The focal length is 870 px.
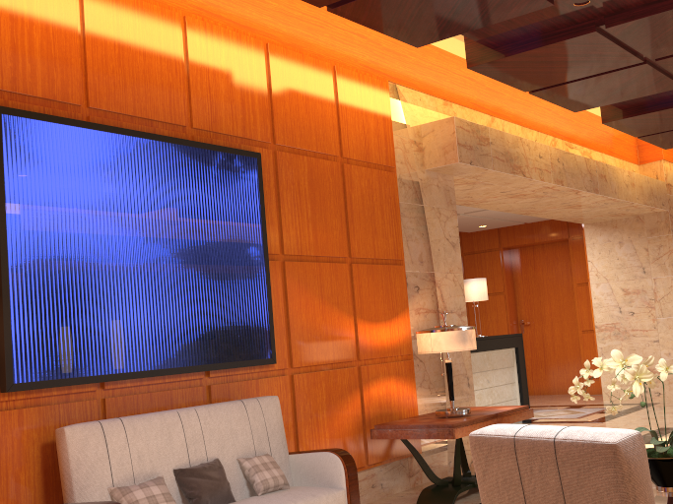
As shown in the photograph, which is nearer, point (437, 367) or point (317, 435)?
point (317, 435)

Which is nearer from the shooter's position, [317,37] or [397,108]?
[317,37]

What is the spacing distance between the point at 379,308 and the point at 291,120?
5.54ft

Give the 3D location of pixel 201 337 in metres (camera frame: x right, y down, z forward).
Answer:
(-0.83, 0.53, 5.39)

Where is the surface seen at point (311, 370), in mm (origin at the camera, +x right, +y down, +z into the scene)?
(-177, 856, 6299)

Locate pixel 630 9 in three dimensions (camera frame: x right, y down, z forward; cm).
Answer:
(204, -169, 604)

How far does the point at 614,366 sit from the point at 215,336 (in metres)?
2.61

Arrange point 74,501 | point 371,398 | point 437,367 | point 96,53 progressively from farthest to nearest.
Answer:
point 437,367 → point 371,398 → point 96,53 → point 74,501

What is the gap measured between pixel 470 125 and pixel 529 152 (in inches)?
48.9

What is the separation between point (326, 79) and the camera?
6.86 meters

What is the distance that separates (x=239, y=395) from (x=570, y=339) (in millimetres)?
10686

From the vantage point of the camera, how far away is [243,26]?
244 inches

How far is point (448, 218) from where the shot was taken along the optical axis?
821 centimetres

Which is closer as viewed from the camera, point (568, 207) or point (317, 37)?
point (317, 37)

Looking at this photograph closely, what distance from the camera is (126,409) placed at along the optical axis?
16.2ft

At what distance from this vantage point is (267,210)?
6.11 m

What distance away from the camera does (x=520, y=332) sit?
51.8 feet

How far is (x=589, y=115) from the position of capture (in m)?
11.5

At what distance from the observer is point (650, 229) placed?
12778 mm

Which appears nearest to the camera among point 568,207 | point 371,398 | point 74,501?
point 74,501

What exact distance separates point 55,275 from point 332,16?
351 centimetres

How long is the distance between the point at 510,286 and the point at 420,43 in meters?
10.2

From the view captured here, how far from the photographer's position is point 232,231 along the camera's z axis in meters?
5.72
